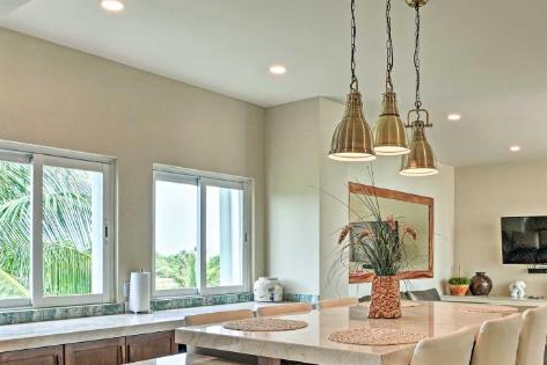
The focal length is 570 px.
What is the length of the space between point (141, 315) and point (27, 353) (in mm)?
1082

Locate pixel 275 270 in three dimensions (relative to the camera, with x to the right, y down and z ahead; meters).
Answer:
(0.02, 0.85, 5.36)

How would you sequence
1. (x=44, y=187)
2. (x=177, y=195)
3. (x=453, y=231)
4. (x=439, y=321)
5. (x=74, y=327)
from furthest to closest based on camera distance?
1. (x=453, y=231)
2. (x=177, y=195)
3. (x=44, y=187)
4. (x=74, y=327)
5. (x=439, y=321)

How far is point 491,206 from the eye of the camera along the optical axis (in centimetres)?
847

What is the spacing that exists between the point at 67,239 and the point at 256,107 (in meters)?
2.25

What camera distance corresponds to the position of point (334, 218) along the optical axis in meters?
5.30

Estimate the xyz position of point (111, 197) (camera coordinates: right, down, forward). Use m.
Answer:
(-1.19, 0.13, 4.38)

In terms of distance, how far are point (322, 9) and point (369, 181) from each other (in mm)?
2931

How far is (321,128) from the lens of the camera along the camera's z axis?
17.2ft

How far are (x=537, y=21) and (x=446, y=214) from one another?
5.28 m

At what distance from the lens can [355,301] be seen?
398 centimetres

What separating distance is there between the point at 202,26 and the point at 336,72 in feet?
4.11

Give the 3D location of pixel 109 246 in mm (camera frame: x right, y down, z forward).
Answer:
(-1203, 490, 4304)

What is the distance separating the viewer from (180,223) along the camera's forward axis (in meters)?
4.88

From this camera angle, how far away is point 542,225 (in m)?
7.96

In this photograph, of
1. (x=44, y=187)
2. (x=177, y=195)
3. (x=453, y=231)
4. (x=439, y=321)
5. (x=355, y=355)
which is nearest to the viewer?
(x=355, y=355)

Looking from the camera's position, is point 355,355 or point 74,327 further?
point 74,327

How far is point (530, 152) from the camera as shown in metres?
7.63

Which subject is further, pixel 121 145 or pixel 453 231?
pixel 453 231

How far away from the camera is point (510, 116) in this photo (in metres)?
5.80

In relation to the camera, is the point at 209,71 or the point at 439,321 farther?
the point at 209,71

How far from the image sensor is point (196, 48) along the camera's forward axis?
13.6 feet

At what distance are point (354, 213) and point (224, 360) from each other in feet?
12.1
